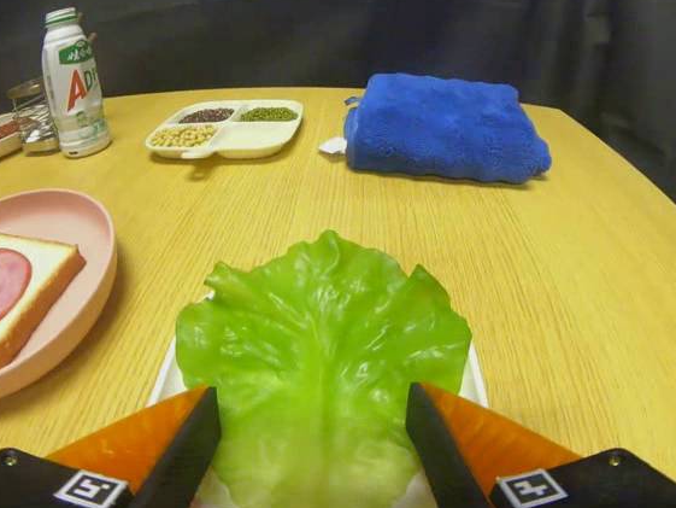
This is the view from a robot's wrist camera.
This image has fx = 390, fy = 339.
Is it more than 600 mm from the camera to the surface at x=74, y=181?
Nope.

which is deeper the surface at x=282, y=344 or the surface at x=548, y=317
The surface at x=548, y=317.

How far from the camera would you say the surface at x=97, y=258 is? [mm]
Roughly 225 mm.

